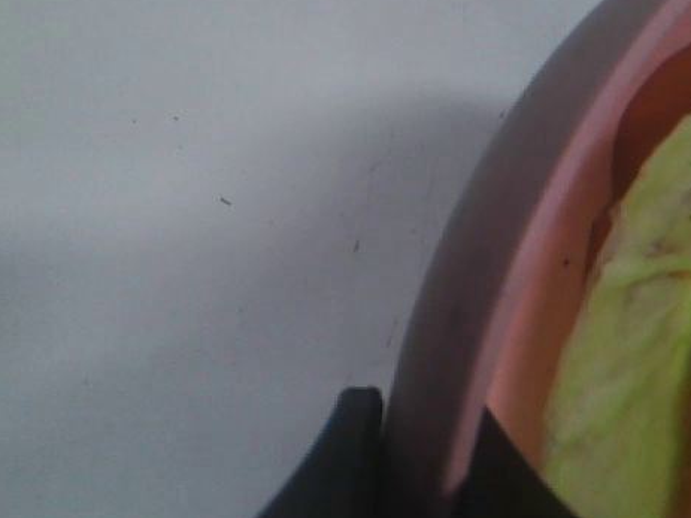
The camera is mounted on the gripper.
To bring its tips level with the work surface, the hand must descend 14 cm.
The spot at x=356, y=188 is 0 cm above the work surface.
